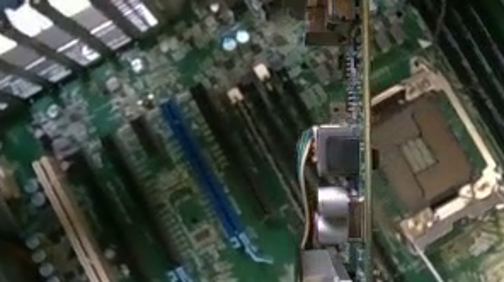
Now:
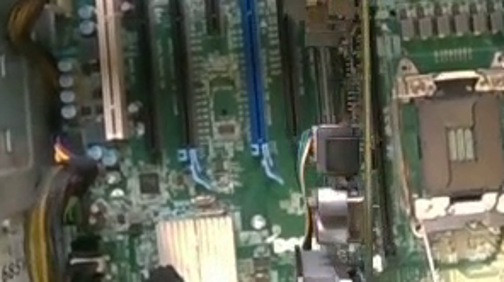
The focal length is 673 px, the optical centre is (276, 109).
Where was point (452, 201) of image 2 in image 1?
[433, 209]
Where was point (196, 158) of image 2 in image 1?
[186, 274]
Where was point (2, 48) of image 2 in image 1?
out of view
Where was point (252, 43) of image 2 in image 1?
[191, 147]
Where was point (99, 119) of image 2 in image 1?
[84, 278]
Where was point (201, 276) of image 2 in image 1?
out of view
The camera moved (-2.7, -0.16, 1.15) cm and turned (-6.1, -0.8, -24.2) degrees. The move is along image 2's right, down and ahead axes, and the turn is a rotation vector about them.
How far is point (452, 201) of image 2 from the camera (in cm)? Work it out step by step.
In image 1: (433, 209)
Lens distortion: small
Corrected for the turn = (433, 209) rotated by (6.1, 0.8, 24.2) degrees = (401, 196)
Shift in x = 401 - 452 = -51 px
Pixels from centre = 401 - 276 = 125 px
Depth = (focal length * move right - pixels from centre * move ahead) / shift = (673 * (-2.7) - 125 * 1.15) / (-51) = (-1817.1 - 143.75) / (-51) = -1960.85 / (-51) = 38.4 cm
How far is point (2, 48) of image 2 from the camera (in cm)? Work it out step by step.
In image 1: out of view, so can't triangulate
Depth by eye: about 34.1 cm
